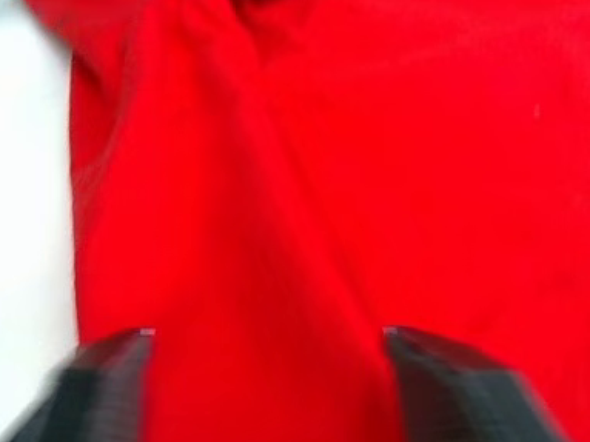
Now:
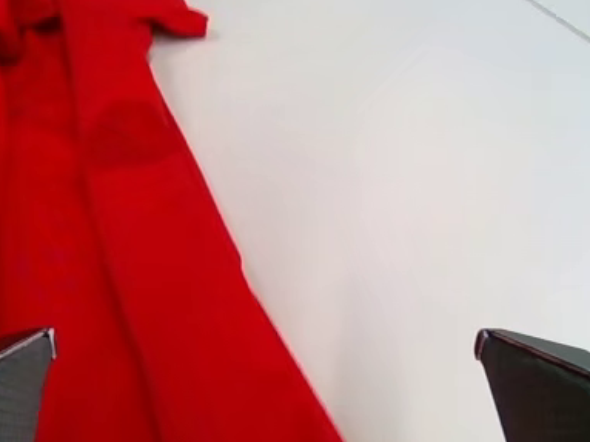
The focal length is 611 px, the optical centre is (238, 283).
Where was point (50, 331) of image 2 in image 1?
on the gripper
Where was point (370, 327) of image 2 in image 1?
out of view
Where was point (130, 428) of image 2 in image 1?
out of view
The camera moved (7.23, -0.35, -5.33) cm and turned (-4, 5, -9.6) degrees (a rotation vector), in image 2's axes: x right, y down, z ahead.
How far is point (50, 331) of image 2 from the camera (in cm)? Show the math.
Same point in image 1: it moves with the camera, so can't triangulate
Depth by eye ≈ 10.4 cm
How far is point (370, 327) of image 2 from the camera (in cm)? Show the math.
Same point in image 1: out of view, so can't triangulate
Depth by eye ≈ 18.5 cm
